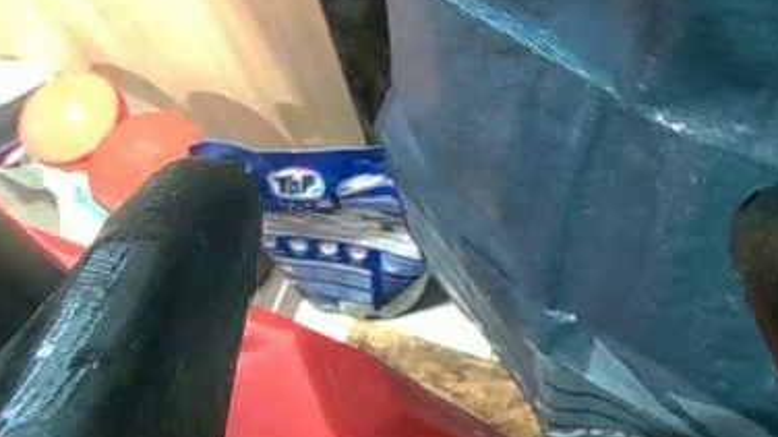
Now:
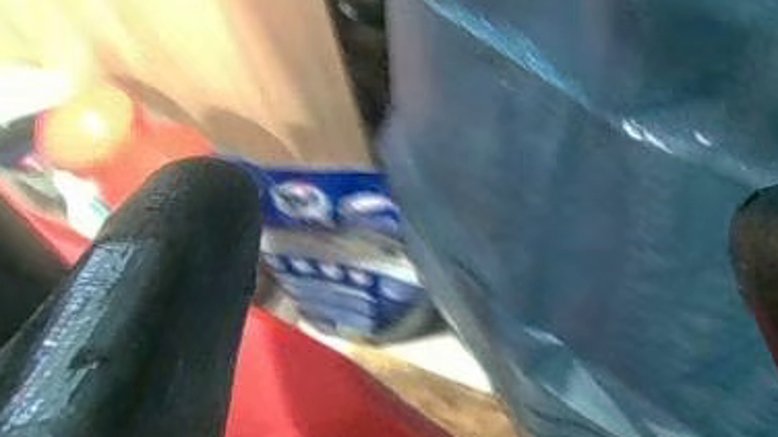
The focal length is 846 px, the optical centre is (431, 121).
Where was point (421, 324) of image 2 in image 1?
[422, 295]
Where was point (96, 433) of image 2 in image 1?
on the gripper
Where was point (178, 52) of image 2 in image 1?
[160, 38]
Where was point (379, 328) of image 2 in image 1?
[381, 303]
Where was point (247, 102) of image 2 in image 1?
[233, 84]
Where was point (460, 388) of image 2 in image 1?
[465, 358]
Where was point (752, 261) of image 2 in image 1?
on the gripper
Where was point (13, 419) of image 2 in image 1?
on the gripper
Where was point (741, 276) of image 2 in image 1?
on the gripper
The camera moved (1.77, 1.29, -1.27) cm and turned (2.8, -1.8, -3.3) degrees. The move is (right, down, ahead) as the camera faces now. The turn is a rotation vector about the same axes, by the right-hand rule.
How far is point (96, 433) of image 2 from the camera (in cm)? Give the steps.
In image 1: it moves with the camera, so can't triangulate
Depth ~ 6.1 cm
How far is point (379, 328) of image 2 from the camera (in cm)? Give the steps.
In image 1: (381, 303)
Lens distortion: small
Corrected for the turn = (381, 303) rotated by (-2.8, 1.8, 3.3) degrees = (395, 344)
Shift in x = 395 - 379 = 16 px
Pixels from centre = 395 - 431 = -36 px
Depth = (focal length * move right - pixels from centre * move ahead) / shift = (846 * 1.77 - (-36) * (-1.27)) / 16 = (1497.42 - 45.72) / 16 = 1451.7 / 16 = 90.7 cm
